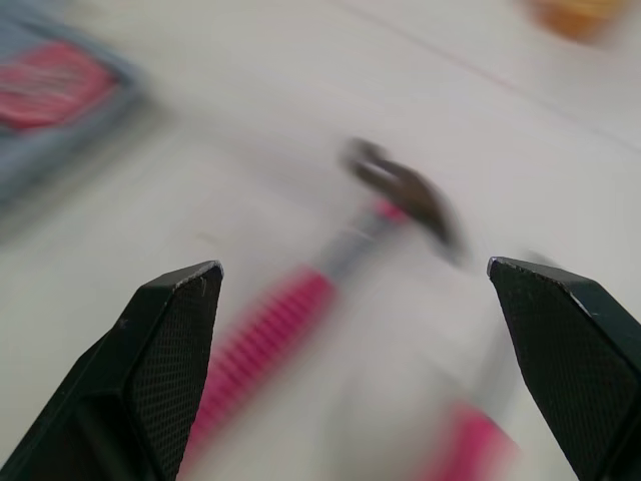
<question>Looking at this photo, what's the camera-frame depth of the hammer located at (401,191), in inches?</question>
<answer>8.2 in</answer>
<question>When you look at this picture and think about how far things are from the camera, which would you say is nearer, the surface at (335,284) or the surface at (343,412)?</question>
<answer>the surface at (343,412)</answer>
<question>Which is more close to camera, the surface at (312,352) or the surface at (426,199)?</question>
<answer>the surface at (312,352)</answer>
